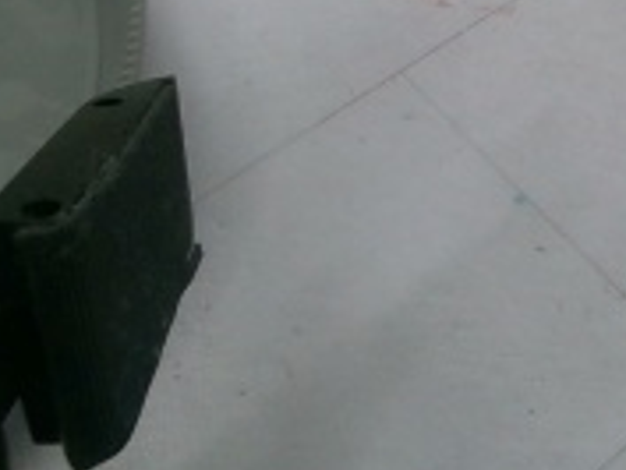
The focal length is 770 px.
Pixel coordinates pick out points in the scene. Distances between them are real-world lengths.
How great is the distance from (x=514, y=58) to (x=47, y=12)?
117 mm

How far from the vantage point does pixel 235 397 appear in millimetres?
150

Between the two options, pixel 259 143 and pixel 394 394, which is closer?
pixel 394 394

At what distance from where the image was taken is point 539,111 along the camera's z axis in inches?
6.72

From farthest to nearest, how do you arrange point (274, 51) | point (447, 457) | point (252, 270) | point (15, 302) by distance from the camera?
1. point (274, 51)
2. point (252, 270)
3. point (447, 457)
4. point (15, 302)

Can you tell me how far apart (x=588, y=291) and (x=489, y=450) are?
38 millimetres

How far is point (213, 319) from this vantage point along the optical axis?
15.7 cm

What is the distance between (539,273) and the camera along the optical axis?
154 mm

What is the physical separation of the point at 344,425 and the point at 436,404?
0.02m

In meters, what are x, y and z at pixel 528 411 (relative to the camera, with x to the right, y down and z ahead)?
(0.041, 0.033, 0.142)

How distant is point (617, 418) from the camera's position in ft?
0.46

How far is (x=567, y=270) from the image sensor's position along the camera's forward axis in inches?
6.04

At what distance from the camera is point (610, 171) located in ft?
0.53

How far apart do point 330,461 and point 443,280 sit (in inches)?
1.64

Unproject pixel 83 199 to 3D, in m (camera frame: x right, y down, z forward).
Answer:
(-0.023, -0.004, 0.081)

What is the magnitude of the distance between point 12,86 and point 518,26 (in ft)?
0.40

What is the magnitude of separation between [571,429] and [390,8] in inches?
4.29

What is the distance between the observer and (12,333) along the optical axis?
0.08m

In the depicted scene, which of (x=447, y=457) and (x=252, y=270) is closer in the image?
(x=447, y=457)

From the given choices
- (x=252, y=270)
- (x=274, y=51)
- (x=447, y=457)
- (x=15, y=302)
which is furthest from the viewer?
(x=274, y=51)

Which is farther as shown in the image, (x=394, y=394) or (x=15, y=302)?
(x=394, y=394)

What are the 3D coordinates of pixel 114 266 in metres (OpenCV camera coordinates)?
(-0.021, 0.003, 0.086)

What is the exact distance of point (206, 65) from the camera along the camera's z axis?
18.7 centimetres
